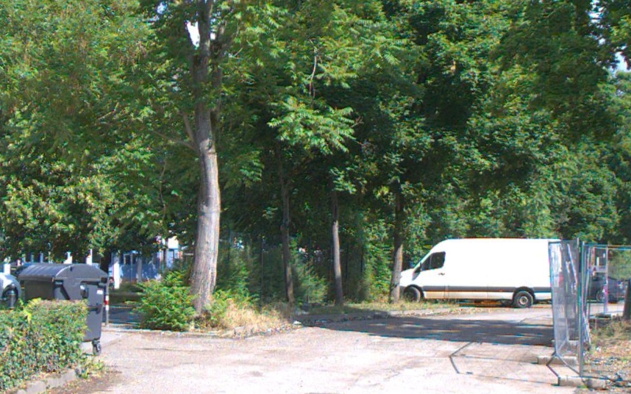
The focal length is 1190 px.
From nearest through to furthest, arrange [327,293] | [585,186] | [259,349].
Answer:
[259,349] → [327,293] → [585,186]

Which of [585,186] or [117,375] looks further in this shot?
[585,186]

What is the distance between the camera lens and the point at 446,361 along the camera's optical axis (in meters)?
22.2

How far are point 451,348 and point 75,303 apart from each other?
9.46 m

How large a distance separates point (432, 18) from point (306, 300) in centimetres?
872

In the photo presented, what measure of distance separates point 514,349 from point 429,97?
11.6 m

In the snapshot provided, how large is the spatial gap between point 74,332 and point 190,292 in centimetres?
954

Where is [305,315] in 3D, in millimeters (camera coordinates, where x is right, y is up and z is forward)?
(-282, -3122, 32749)

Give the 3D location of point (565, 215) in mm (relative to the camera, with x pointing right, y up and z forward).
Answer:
(14561, -1045, 70884)

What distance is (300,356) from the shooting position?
2213 centimetres

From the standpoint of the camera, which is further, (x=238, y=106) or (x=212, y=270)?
(x=238, y=106)

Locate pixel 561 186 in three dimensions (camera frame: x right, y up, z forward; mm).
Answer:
(11899, 465, 59057)

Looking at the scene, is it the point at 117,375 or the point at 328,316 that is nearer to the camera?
the point at 117,375

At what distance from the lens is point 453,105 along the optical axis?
38098 mm

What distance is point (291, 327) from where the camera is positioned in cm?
2972

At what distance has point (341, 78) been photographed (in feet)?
83.5

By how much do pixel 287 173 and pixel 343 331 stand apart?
7620 mm

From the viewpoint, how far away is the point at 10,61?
10.9 metres

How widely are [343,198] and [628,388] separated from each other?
1788 centimetres

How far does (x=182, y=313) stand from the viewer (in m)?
24.7

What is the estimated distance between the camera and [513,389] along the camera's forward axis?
17.4 meters

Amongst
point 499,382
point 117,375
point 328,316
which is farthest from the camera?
point 328,316

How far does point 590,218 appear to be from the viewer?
7115 cm
